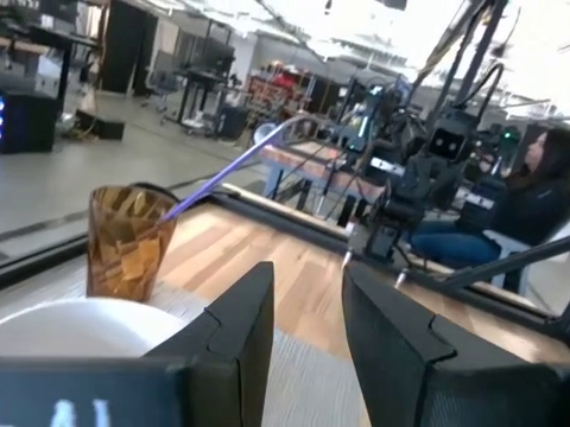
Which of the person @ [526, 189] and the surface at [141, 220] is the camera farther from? the person @ [526, 189]
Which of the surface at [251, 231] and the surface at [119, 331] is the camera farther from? the surface at [251, 231]
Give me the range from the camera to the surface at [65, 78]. approx. 13 ft
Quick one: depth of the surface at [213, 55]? approx. 17 ft
